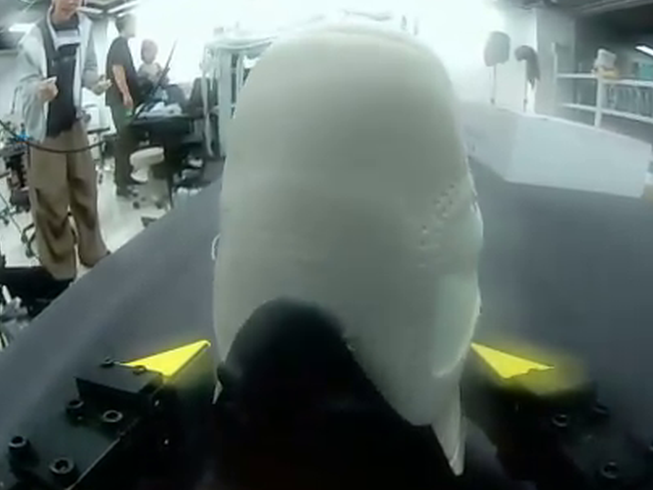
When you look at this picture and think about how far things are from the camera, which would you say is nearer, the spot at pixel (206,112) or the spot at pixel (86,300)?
The spot at pixel (86,300).
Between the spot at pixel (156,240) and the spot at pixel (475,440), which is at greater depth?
The spot at pixel (156,240).
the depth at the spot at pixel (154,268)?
Approx. 21.5 centimeters.
